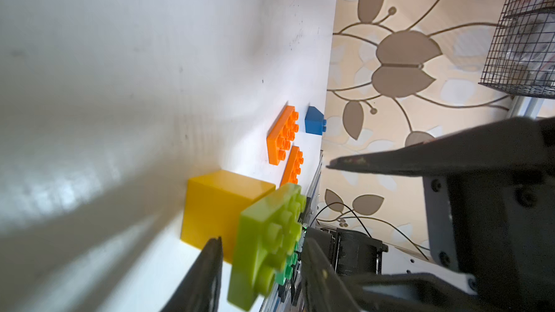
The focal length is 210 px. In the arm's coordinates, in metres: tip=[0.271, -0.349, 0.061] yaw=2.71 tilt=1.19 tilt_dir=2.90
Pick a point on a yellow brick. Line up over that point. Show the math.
Yellow brick: pixel (216, 207)
Spot straight below the gripper: (234, 240)
Error right in the image ≈ 0.001 m
Error up in the image ≈ 0.014 m
Image right, in the arm's axes = (cos(yaw), sin(yaw)) = (cos(2.71), sin(2.71)) = (-0.908, 0.418)
Image up, in the arm's axes = (-sin(yaw), cos(yaw)) = (-0.418, -0.908)
Move = error right × image right + error up × image up = 0.001 × (-0.908, 0.418) + 0.014 × (-0.418, -0.908) = (-0.007, -0.012) m
Target = tip + move = (0.271, -0.349) + (-0.007, -0.012) = (0.264, -0.361) m
Distance to move = √((-0.007)² + (-0.012)²) = 0.014 m
Already lined up (within 0.02 m)? 0.014 < 0.02, so yes
